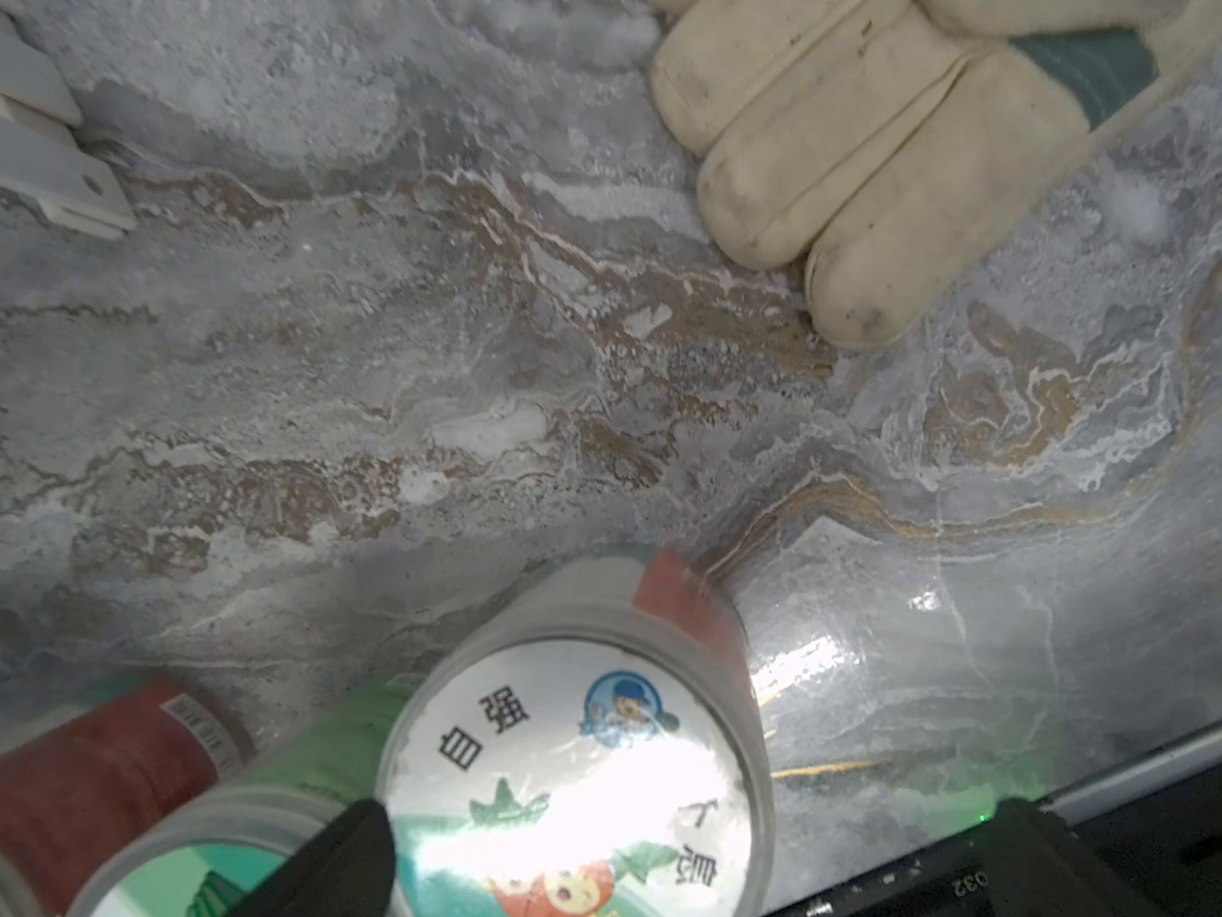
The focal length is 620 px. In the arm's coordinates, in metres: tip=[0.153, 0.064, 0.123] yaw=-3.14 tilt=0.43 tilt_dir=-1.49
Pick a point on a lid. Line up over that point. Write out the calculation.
Lid: pixel (562, 771)
Where the gripper would land: (705, 773)
Error right in the image ≈ -0.027 m
Error up in the image ≈ -0.001 m
Image right, in the arm's axes = (cos(yaw), sin(yaw)) = (cos(-3.14), sin(-3.14)) = (-1.000, -0.002)
Image up, in the arm's axes = (-sin(yaw), cos(yaw)) = (0.002, -1.000)
Move = error right · image right + error up · image up = -0.027 · (-1.000, -0.002) + (-0.001) · (0.002, -1.000) = (0.027, 0.001) m
Target = tip + move = (0.153, 0.064) + (0.027, 0.001) = (0.180, 0.065) m
Length of the move = √(0.027² + 0.001²) = 0.027 m
Lined up already (within 0.02 m)? 0.027 ≥ 0.02, so no
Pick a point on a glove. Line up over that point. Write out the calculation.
Glove: pixel (887, 89)
Where the gripper would land: (705, 773)
Error right in the image ≈ 0.051 m
Error up in the image ≈ 0.162 m
Image right, in the arm's axes = (cos(yaw), sin(yaw)) = (cos(-3.14), sin(-3.14)) = (-1.000, -0.002)
Image up, in the arm's axes = (-sin(yaw), cos(yaw)) = (0.002, -1.000)
Move = error right · image right + error up · image up = 0.051 · (-1.000, -0.002) + 0.162 · (0.002, -1.000) = (-0.051, -0.162) m
Target = tip + move = (0.153, 0.064) + (-0.051, -0.162) = (0.102, -0.098) m
Length of the move = √((-0.051)² + (-0.162)²) = 0.170 m
Lined up already (within 0.02 m)? 0.170 ≥ 0.02, so no
